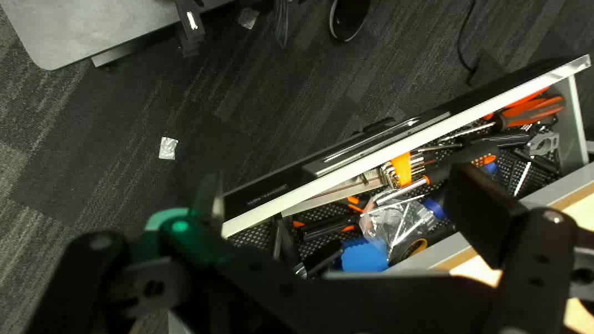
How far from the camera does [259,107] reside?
1290 millimetres

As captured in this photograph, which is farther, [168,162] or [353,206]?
[168,162]

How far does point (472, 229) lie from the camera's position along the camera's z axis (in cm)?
14.1

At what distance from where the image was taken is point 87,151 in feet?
3.83

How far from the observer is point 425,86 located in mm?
1456

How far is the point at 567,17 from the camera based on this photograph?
1.59 meters

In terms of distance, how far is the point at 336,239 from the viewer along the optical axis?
58.6 cm

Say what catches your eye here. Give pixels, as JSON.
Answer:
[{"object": "clear bag", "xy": [397, 221]}]

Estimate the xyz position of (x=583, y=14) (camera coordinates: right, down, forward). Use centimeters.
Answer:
(108.2, -57.9, 160.7)

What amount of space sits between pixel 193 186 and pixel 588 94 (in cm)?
157.8

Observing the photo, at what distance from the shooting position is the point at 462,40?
1.47m

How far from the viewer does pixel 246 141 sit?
1.29 m

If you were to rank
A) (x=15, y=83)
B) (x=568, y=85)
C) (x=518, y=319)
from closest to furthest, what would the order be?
(x=518, y=319)
(x=568, y=85)
(x=15, y=83)

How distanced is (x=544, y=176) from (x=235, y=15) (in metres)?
0.93

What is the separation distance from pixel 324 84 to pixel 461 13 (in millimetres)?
561

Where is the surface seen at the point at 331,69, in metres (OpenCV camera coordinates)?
(0.113, -0.319, 1.342)

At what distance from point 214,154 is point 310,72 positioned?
16.02 inches

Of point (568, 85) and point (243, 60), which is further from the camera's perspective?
point (243, 60)
